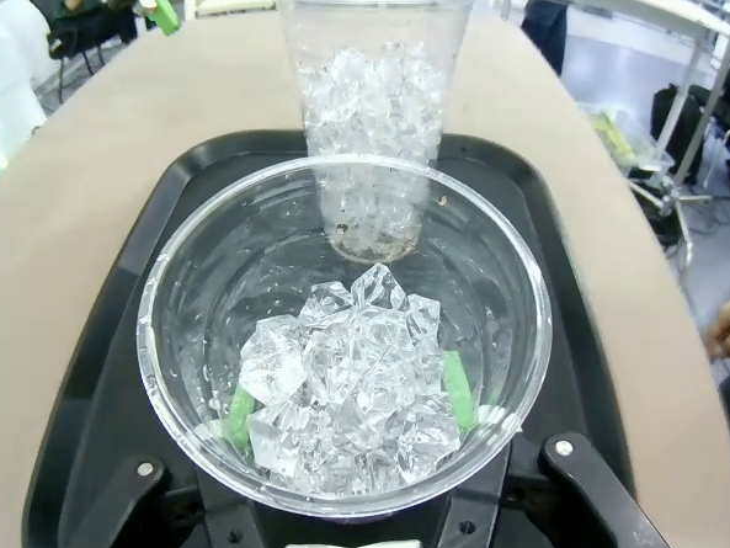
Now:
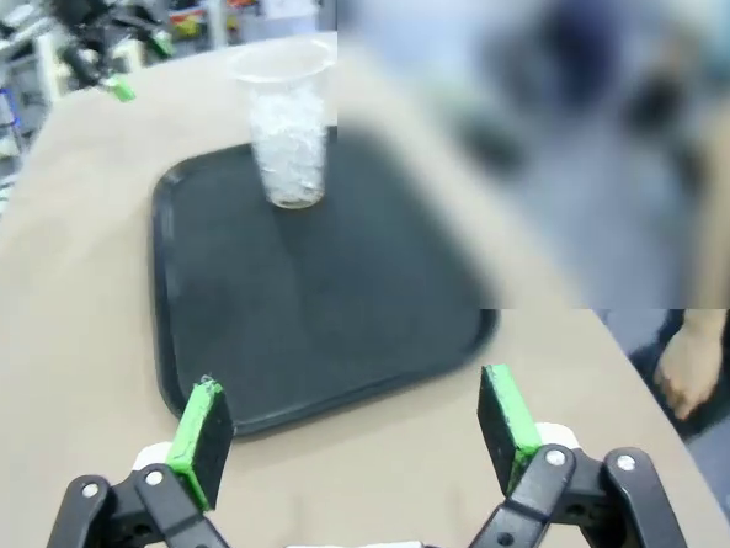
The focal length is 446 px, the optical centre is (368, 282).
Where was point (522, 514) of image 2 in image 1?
on the gripper
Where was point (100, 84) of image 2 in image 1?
[154, 8]
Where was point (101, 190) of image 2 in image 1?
[128, 149]
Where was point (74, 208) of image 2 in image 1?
[87, 164]
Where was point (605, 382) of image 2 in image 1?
out of view
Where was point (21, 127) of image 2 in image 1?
hidden
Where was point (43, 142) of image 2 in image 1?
[113, 74]
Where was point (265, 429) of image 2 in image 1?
out of view
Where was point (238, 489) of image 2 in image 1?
out of view
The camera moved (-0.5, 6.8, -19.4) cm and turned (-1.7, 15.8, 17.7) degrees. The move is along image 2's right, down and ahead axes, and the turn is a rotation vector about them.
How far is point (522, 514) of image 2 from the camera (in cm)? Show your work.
In image 1: it moves with the camera, so can't triangulate
Estimated depth ≈ 7.5 cm
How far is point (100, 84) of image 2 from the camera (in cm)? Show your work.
In image 1: (154, 8)
Lens distortion: too large to triangulate
Estimated depth ≈ 41.6 cm
